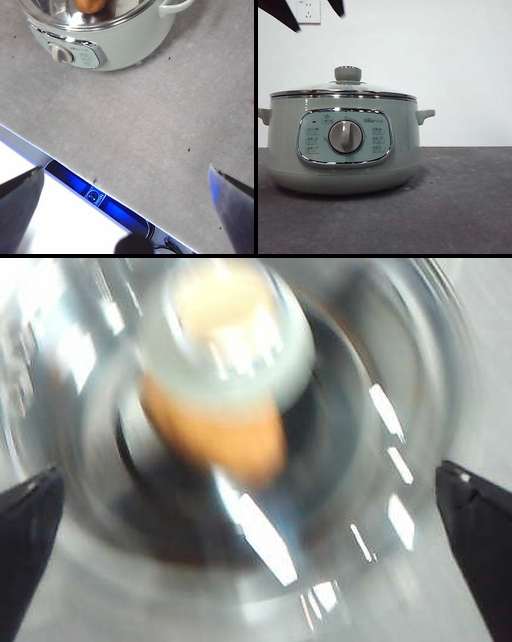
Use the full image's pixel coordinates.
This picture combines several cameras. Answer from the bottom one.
<question>I need to know whether the potato at pixel (218, 432) is less than 7 cm from the hand's fingertips. (Y/N)</question>
<answer>N.</answer>
